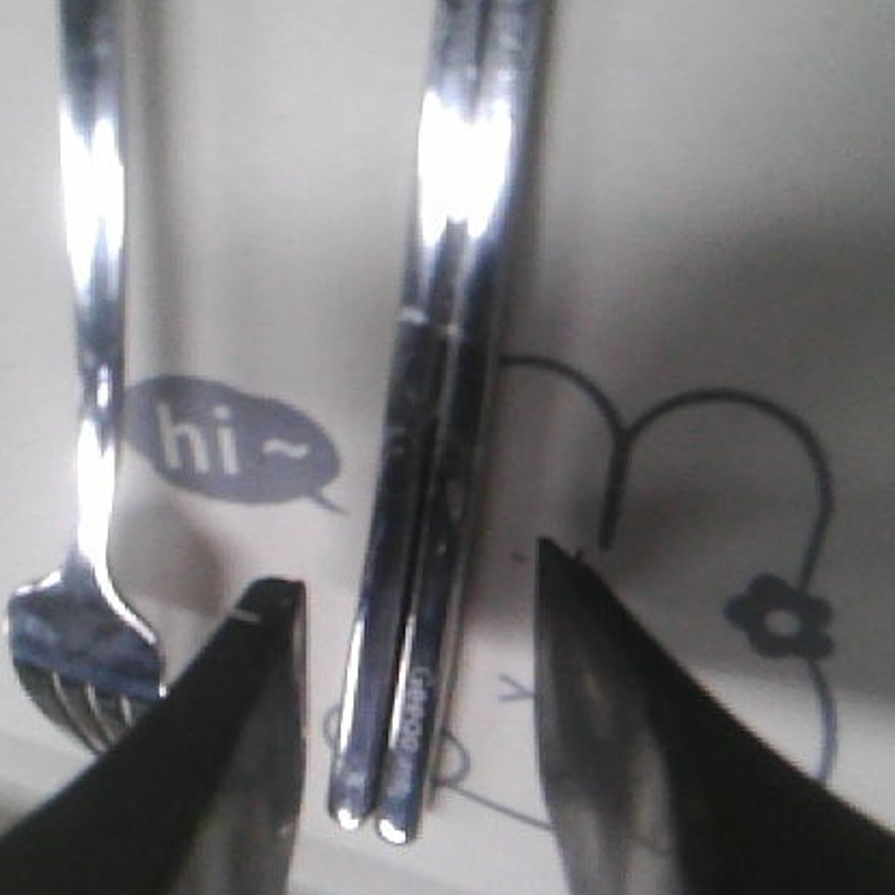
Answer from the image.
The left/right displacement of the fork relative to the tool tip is 1.7in left.
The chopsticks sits 1.4in from the gripper's fingertips.
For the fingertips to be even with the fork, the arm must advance 1.2in.
